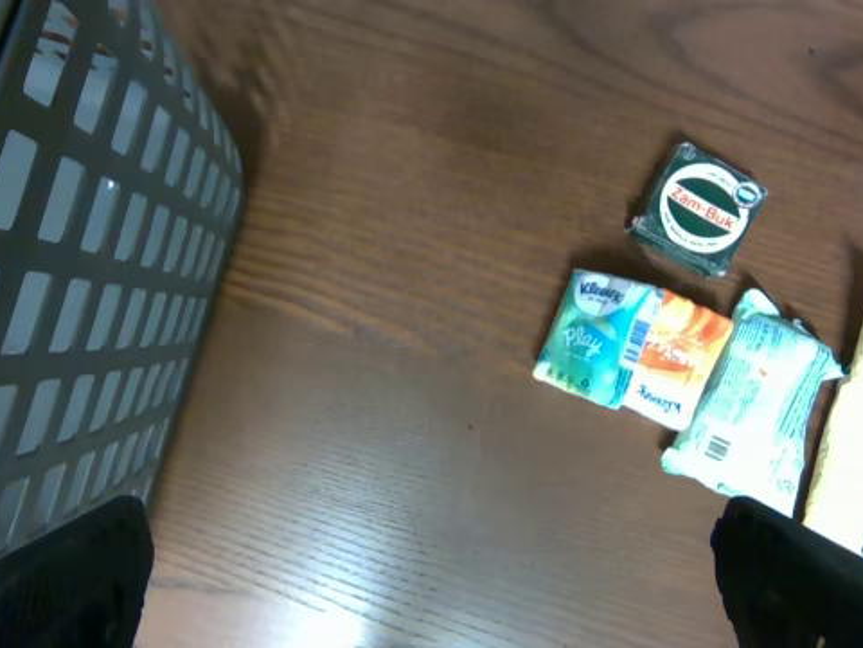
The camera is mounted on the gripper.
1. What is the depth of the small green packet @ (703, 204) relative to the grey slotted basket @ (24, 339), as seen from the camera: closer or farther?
Farther
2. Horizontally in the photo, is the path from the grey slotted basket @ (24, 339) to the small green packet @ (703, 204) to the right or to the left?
Right
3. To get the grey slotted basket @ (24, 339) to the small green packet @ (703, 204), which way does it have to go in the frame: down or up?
Up
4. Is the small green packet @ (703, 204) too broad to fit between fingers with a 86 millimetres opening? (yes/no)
No
